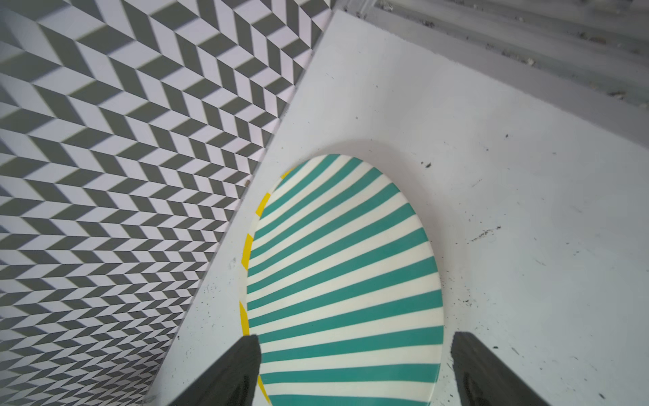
- sideways move needed to align with the striped plate @ [343, 315]?
- Right: 0.009 m
- how far is the striped plate @ [343, 315] in front of gripper along the direction its pointing
- Approx. 0.082 m
